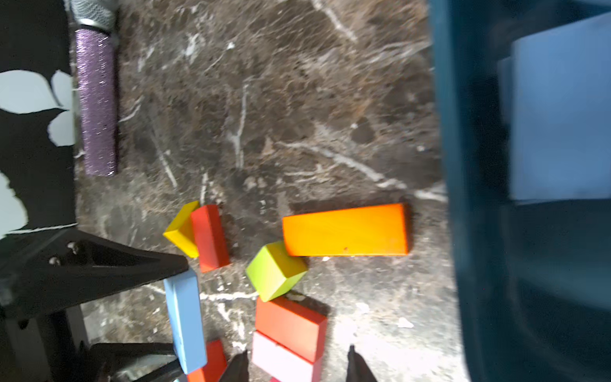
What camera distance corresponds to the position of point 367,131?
18.2 centimetres

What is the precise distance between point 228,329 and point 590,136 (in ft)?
0.93

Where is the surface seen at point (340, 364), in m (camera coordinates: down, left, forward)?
(0.122, -0.026, 0.190)

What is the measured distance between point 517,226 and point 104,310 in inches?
23.19

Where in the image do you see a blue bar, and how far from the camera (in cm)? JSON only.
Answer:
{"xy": [185, 319], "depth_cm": 15.1}

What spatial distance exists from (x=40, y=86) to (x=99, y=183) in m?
0.25

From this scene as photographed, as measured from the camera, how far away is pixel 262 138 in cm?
23.3

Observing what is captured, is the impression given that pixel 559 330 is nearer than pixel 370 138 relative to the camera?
Yes

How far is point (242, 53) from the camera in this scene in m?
0.25

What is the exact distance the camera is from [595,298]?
0.12 m

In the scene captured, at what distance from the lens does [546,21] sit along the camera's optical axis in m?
0.13

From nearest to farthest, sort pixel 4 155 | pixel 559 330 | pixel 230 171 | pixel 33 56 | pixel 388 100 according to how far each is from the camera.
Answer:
pixel 559 330 < pixel 388 100 < pixel 230 171 < pixel 4 155 < pixel 33 56

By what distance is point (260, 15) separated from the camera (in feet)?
0.77

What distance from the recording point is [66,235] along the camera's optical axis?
0.492 ft

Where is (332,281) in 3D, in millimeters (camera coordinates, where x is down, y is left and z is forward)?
(64, -20, 194)

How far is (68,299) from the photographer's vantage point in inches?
4.68

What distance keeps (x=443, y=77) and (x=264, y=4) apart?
0.631 ft

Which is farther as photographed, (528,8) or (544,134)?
(528,8)
